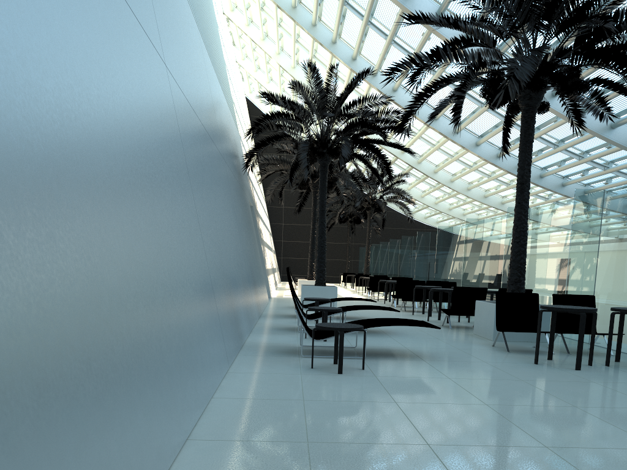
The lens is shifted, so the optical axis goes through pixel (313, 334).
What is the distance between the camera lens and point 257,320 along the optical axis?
11177 millimetres

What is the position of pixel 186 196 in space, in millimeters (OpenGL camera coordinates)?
(-1267, 1379, -5325)

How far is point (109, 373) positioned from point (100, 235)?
710 millimetres

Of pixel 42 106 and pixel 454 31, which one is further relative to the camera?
pixel 454 31

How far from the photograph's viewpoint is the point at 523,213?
954 centimetres

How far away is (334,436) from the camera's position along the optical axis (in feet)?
12.2

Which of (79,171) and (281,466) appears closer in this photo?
(79,171)

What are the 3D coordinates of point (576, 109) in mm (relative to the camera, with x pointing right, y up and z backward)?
(5305, 4543, -10769)

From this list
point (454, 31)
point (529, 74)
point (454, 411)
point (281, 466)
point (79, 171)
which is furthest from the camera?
point (454, 31)

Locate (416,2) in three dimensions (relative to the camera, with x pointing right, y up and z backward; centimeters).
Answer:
(274, 887, -1428)

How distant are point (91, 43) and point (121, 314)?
1.66m

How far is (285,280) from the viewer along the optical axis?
39.7m

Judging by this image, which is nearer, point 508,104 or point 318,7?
point 508,104

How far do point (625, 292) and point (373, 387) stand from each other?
545 centimetres

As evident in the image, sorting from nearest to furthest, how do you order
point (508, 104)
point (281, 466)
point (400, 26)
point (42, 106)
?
point (42, 106) → point (281, 466) → point (508, 104) → point (400, 26)

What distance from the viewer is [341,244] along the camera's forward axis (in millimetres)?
39606

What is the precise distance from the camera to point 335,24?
735 inches

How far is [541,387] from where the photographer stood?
222 inches

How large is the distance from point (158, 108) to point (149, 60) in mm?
425

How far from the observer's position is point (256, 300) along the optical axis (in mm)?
11900

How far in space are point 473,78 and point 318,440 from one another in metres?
7.41

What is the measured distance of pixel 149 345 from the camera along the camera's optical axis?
309 centimetres

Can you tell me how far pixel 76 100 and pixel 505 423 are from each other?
3.62 metres
